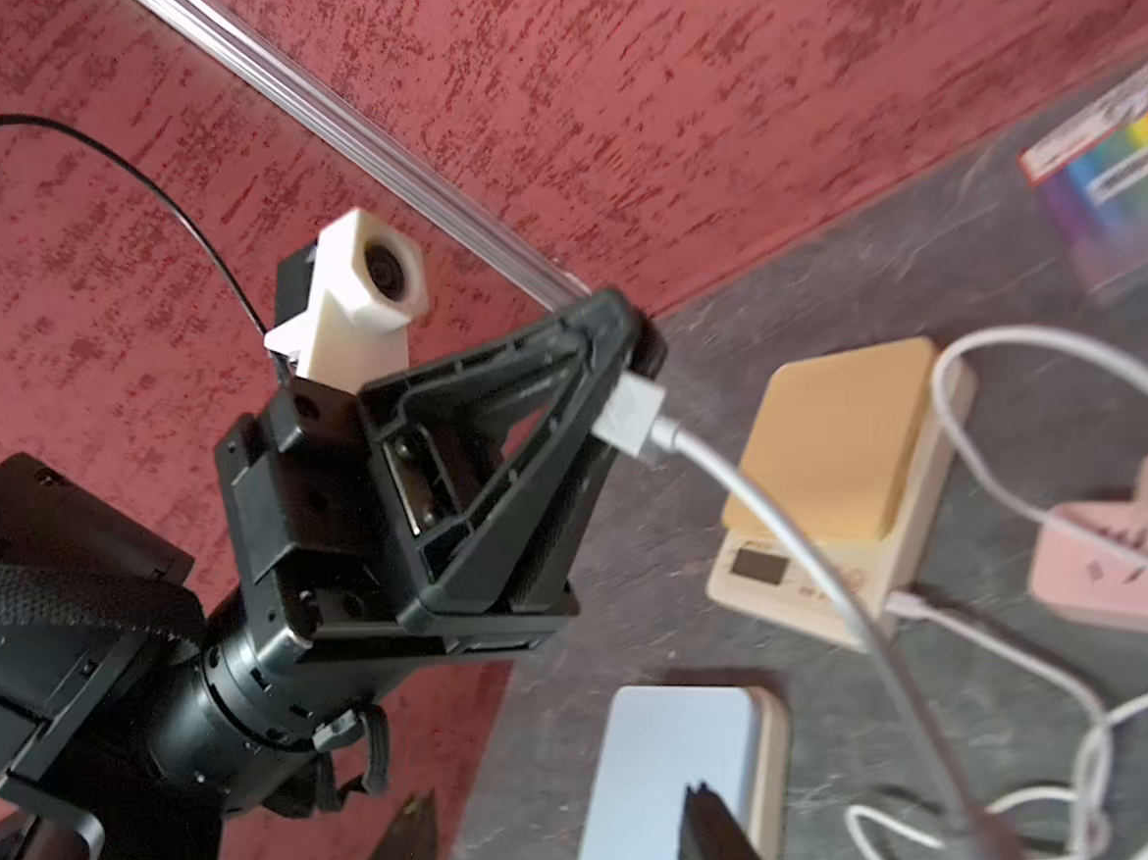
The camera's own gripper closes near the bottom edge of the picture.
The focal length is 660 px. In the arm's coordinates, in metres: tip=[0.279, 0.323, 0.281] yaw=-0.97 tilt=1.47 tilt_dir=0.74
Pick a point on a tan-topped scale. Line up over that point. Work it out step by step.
Tan-topped scale: pixel (831, 450)
Going straight down, the gripper lands: below the image
Gap right in the image ≈ -0.014 m
Gap up in the image ≈ 0.289 m
Image right, in the arm's axes = (cos(yaw), sin(yaw)) = (cos(-0.97), sin(-0.97)) = (0.565, -0.825)
Image up, in the arm's axes = (-sin(yaw), cos(yaw)) = (0.825, 0.565)
Move = gap right * image right + gap up * image up = -0.014 * (0.565, -0.825) + 0.289 * (0.825, 0.565) = (0.231, 0.175) m
New position = tip + move = (0.279, 0.323) + (0.231, 0.175) = (0.510, 0.498) m
Distance to move = sqrt(0.231^2 + 0.175^2) = 0.290 m
Lined up already (within 0.02 m)? 0.290 >= 0.02, so no
